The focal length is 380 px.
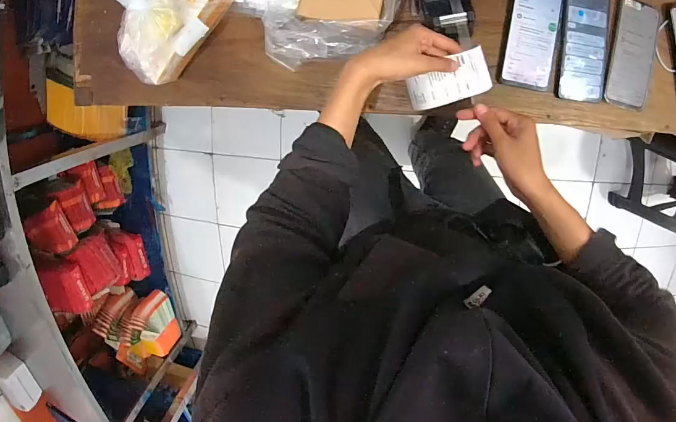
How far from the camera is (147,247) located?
157.7 centimetres

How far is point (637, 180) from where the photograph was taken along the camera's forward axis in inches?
40.09

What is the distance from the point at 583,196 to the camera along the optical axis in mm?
1268

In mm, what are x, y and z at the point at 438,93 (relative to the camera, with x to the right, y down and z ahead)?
(118, -140, 428)

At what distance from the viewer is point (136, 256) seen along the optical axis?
153.6 centimetres

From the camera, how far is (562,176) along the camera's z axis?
4.100 ft

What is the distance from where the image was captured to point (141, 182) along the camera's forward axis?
4.812 feet

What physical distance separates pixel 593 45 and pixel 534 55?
96 millimetres

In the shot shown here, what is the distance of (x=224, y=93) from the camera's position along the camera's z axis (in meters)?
0.540

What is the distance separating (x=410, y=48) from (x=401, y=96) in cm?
11.2

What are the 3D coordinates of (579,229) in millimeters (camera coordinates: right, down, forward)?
(250, 28, 343)

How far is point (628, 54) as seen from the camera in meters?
0.397

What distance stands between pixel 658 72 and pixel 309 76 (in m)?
0.532

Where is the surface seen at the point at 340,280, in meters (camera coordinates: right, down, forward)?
(0.001, 0.056, 0.307)

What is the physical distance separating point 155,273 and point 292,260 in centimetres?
154.3

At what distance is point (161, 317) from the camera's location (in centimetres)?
157.8
